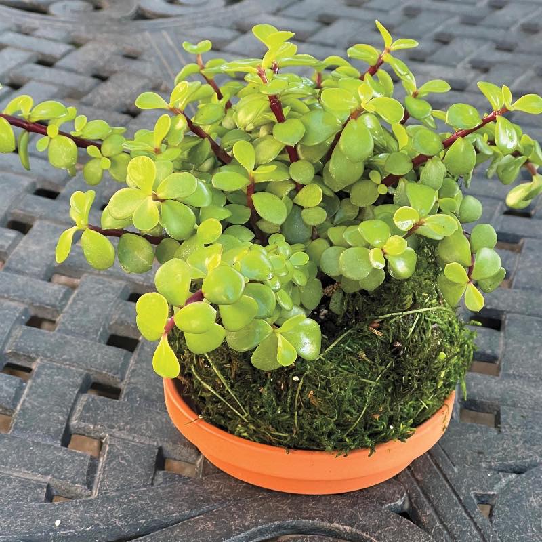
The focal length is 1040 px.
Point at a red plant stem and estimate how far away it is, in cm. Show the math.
Position in the image: (446, 145)
Opposite edges: (383, 183), (505, 108)
Apparent size = sqrt((505 - 383)**2 + (183 - 108)**2) = 143 px
Real size ~ 4.7 cm
Distance = focal length * real size / apparent size = 1040 * 4.7 / 143 = 34.2 cm
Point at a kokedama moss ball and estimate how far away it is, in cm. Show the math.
Position in the image: (347, 376)
Opposite edges: (200, 414), (473, 333)
Apparent size = sqrt((473 - 200)**2 + (414 - 333)**2) = 285 px
Real size ~ 9.6 cm
Distance = focal length * real size / apparent size = 1040 * 9.6 / 285 = 35.0 cm
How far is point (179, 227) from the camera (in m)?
0.31
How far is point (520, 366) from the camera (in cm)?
42.9
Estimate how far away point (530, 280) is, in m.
0.47
